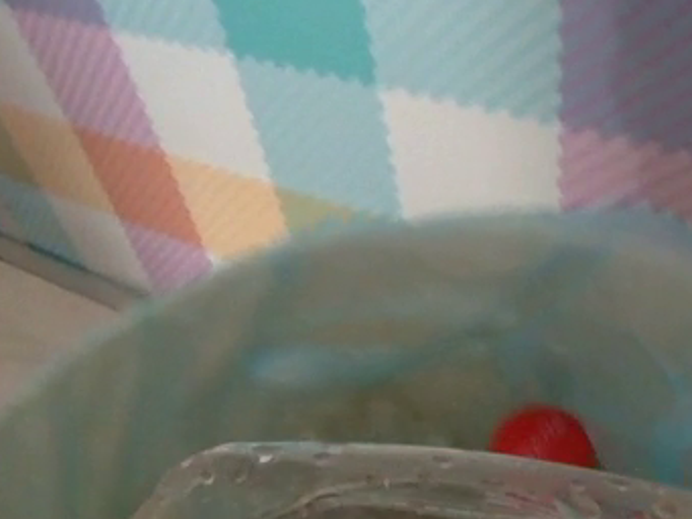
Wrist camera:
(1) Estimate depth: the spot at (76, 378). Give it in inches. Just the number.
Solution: 8.9
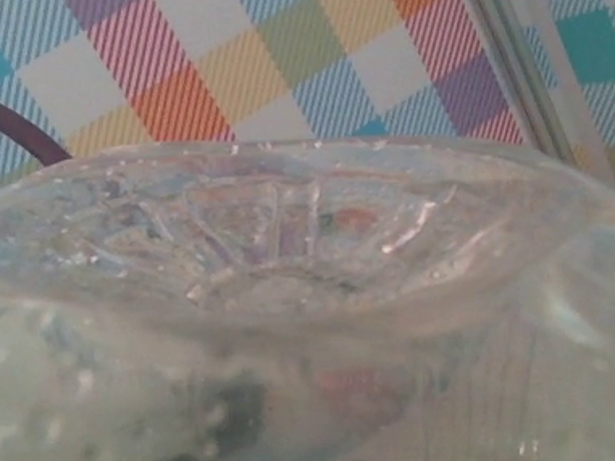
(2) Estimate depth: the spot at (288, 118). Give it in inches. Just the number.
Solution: 31.4
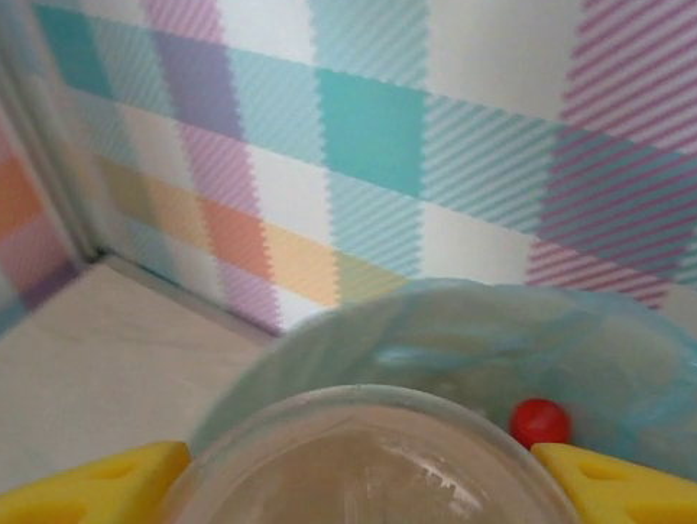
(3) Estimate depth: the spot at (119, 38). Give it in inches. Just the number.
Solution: 20.1
